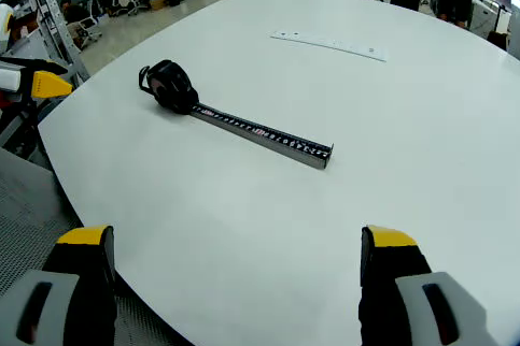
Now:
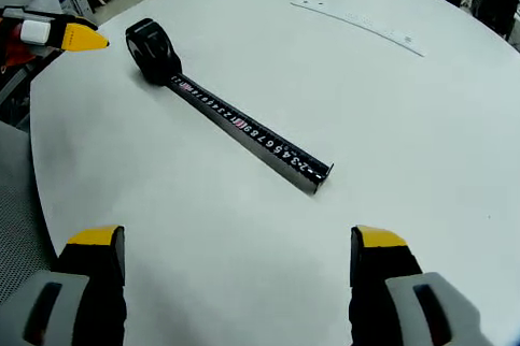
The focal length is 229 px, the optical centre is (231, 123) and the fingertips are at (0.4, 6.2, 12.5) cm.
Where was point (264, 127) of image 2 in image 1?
[278, 131]
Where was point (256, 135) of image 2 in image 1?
[274, 138]
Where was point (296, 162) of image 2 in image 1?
[307, 149]
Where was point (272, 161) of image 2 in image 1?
[288, 152]
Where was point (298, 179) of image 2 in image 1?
[310, 160]
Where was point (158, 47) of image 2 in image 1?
[181, 82]
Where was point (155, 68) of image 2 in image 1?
[176, 100]
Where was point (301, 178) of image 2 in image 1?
[312, 159]
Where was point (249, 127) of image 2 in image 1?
[267, 133]
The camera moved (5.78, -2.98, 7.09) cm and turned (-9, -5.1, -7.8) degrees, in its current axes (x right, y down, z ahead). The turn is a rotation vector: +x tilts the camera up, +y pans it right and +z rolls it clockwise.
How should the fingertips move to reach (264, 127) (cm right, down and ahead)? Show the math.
In image 1: (278, 131)
Lens distortion: small
Corrected for the turn = (278, 131) rotated by (9, 5.1, 7.8) degrees = (301, 103)
Shift in x = 301 - 264 = 37 px
Pixels from centre = 301 - 231 = 70 px
Depth = (focal length × move right - pixels from centre × move ahead) / shift = (229 × 5.78 - 70 × 7.09) / 37 = (1323.62 - 496.3) / 37 = 827.32 / 37 = 22.4 cm
Right of the camera = (x - centre x) × depth / focal length = (264 - 231) × 22.4 / 229 = 3.2 cm
Down from the camera = (y - centre y) × depth / focal length = (127 - 123) × 22.4 / 229 = 0.4 cm
From the fingertips = (right, down, depth) - fingertips = (3.2, 0.4, 22.4) - (0.4, 6.2, 12.5) = (2.8, -5.8, 9.9) cm
Between the fingers? no
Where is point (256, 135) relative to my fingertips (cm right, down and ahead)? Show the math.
In image 1: (274, 138)
Lens distortion: small
Corrected for the turn = (274, 138) rotated by (9, 5.1, 7.8) degrees = (295, 109)
Shift in x = 295 - 256 = 39 px
Pixels from centre = 295 - 231 = 64 px
Depth = (focal length × move right - pixels from centre × move ahead) / shift = (229 × 5.78 - 64 × 7.09) / 39 = (1323.62 - 453.76) / 39 = 869.86 / 39 = 22.3 cm
Right of the camera ≈ 2.5 cm
Down from the camera ≈ 1.3 cm
From the fingertips = (right, down, depth) - fingertips = (2.5, 1.3, 22.3) - (0.4, 6.2, 12.5) = (2.1, -4.9, 9.8) cm
Between the fingers? no
